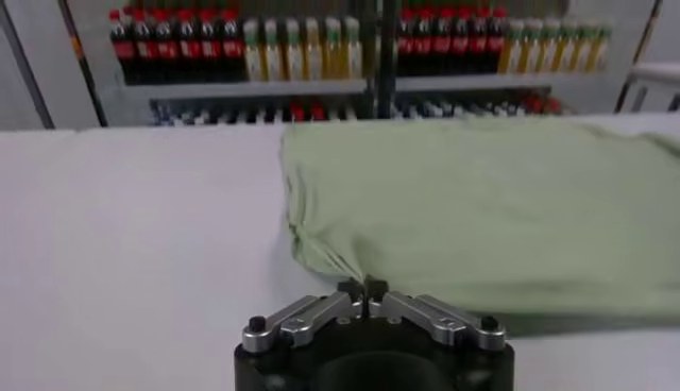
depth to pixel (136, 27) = 45.4 inches
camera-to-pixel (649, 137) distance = 22.1 inches
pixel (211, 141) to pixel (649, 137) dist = 27.8 inches
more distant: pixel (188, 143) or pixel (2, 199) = Pixel (188, 143)
